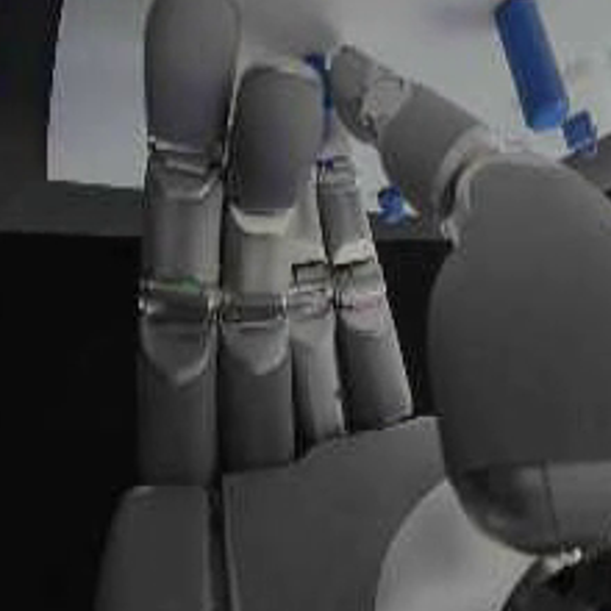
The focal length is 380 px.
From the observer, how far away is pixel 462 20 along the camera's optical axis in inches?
4.73

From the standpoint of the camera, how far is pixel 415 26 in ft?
0.40

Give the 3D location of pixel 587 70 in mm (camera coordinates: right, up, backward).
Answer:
(157, 104, -150)

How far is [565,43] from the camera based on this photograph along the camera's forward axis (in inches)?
5.09

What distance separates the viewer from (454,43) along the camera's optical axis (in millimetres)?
132

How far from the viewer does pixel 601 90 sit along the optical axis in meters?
0.17

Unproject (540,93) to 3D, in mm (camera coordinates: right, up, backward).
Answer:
(70, 50, -89)

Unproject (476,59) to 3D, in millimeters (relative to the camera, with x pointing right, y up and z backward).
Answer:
(76, 90, -142)

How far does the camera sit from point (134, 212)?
25.3 centimetres

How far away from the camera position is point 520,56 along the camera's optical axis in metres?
0.09

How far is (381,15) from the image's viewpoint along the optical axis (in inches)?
4.61

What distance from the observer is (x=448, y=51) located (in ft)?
0.45
